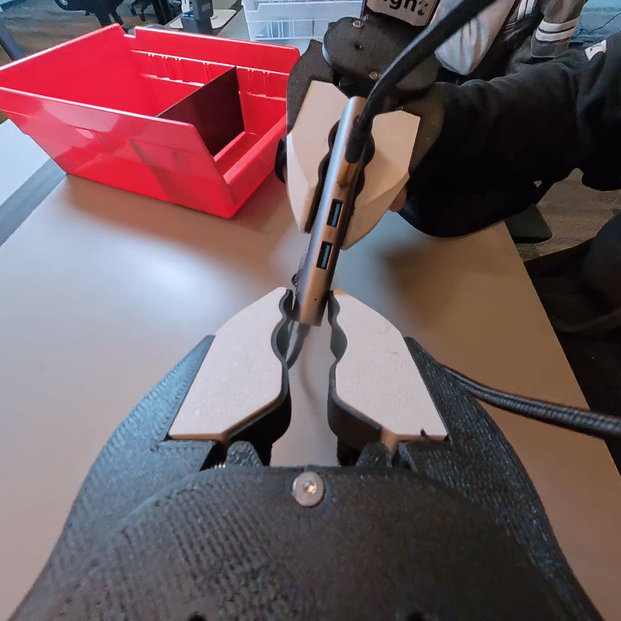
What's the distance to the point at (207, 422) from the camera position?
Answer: The depth is 6.6 centimetres.
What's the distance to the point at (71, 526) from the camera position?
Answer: The depth is 4.8 centimetres.
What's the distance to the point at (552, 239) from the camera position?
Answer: The depth is 128.1 centimetres.
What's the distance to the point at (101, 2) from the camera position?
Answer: The depth is 213.8 centimetres.
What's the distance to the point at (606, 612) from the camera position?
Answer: The depth is 14.0 centimetres.
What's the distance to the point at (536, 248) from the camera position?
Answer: The depth is 124.2 centimetres.
